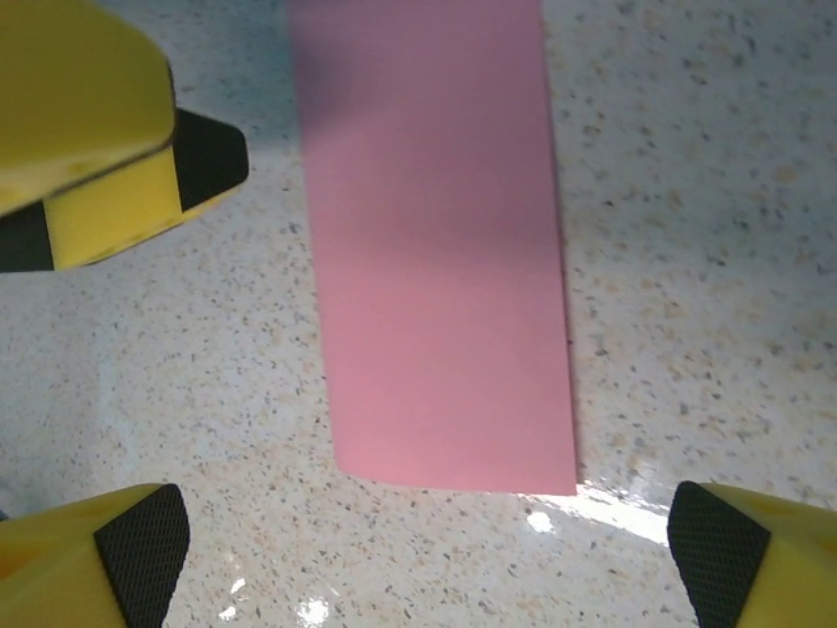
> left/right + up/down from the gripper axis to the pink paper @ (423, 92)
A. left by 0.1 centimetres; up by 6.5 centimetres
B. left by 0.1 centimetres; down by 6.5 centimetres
A. left by 0.1 centimetres; up by 6.5 centimetres
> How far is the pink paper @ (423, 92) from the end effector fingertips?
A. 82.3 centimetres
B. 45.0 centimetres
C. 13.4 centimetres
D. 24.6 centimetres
C. 13.4 centimetres
